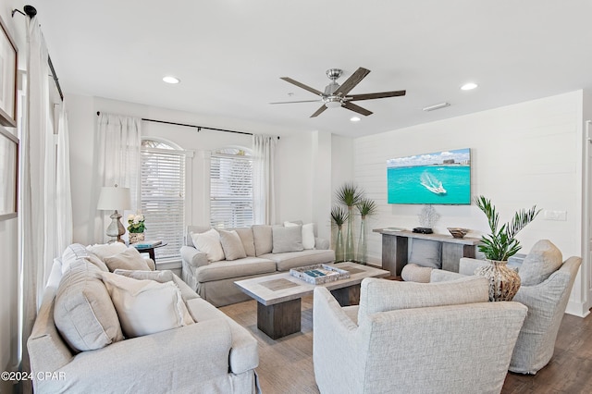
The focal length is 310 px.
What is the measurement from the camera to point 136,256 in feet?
9.45

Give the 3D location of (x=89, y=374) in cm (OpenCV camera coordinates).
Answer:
(-97, 83, 146)

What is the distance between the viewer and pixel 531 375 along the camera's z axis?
8.02ft

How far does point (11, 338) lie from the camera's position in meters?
1.87

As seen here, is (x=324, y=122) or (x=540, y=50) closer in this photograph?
(x=540, y=50)

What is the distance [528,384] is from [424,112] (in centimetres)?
357

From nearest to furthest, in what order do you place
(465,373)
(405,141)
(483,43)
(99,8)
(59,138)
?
(465,373) < (99,8) < (483,43) < (59,138) < (405,141)

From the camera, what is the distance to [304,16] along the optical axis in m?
2.22

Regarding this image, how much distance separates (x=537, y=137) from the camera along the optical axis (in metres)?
4.05

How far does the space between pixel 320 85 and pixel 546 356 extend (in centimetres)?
329

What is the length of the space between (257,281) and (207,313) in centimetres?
116

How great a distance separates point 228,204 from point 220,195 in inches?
8.3

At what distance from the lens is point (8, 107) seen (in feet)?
5.81

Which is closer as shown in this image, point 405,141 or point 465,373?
point 465,373

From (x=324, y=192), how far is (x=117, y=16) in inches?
175

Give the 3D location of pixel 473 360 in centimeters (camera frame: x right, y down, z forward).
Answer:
(97, 90, 171)

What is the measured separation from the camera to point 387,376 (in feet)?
5.22

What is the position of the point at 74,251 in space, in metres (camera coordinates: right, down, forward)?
(-1.82, 0.45, 2.56)

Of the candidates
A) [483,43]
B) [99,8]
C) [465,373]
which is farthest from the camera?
[483,43]

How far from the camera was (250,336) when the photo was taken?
1971 mm

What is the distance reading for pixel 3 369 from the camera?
5.55 feet

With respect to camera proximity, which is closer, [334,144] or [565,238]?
[565,238]

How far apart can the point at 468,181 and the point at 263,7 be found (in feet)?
13.0
